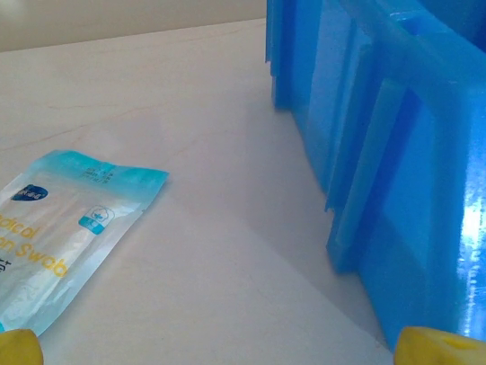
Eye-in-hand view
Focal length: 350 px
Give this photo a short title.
Swab packet beside blue bin
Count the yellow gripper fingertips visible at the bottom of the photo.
There are two yellow fingertips.
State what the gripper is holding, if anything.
The gripper isn't holding anything.
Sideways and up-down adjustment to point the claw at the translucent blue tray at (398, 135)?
54 mm right, 48 mm up
